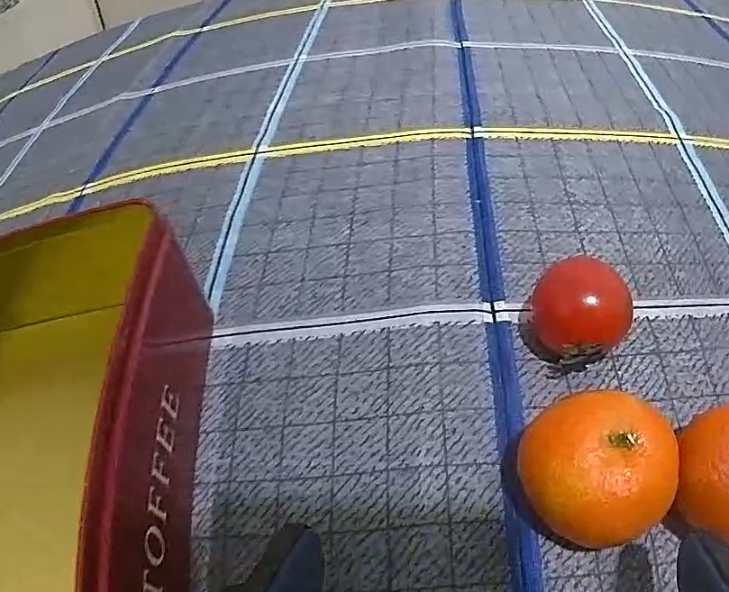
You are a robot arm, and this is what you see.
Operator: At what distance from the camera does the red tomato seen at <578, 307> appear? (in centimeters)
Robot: 14.5 cm
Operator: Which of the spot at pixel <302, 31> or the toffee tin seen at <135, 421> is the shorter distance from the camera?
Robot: the toffee tin seen at <135, 421>
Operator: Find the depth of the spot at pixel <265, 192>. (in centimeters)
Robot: 24.1 cm
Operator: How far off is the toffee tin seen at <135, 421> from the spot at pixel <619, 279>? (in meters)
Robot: 0.139 m
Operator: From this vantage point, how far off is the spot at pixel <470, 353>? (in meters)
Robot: 0.169 m
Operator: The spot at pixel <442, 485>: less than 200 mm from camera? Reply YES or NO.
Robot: YES
